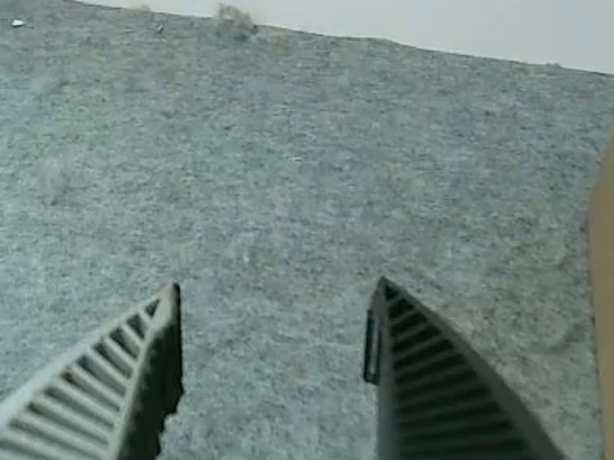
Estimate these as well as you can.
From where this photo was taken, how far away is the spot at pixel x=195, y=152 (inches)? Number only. 16.4
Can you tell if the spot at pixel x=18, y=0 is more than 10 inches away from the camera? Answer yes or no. Yes
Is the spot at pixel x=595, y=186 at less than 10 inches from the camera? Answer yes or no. No
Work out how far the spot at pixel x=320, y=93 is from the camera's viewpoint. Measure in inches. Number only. 18.5
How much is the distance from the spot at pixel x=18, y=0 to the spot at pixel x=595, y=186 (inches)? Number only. 17.7
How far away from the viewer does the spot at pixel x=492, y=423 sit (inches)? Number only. 3.7
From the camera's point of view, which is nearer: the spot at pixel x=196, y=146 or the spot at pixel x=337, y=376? spot at pixel x=337, y=376
